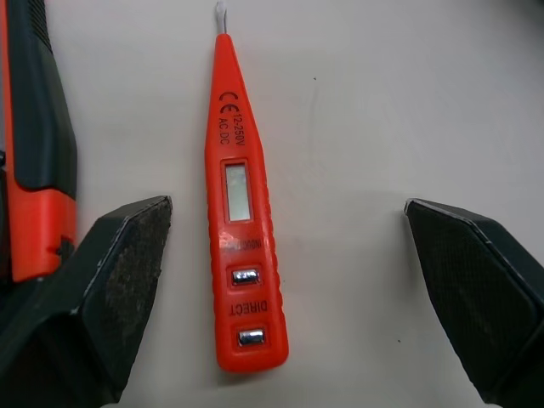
> Nearer to camera: the spot at (156, 138), or the spot at (239, 381)?
the spot at (239, 381)
> How far off is the orange tester pen @ (242, 237) from whoever took this picture? Answer in cm.
about 8.8 cm
> How far is the orange tester pen @ (242, 237) to the spot at (156, 138)? Answer in cm.
about 4.6 cm
> The spot at (461, 288) further away than the spot at (308, 209)? Write 1 for yes and 0 for no.
0
> Need depth of the spot at (218, 342) from the camera. Answer in cm.
about 8.1 cm
> What's the distance to the spot at (307, 167) from the camera position? Answer in cm.
about 10.8 cm
> Give me the depth of the spot at (59, 206). Answer in cm.
about 9.1 cm
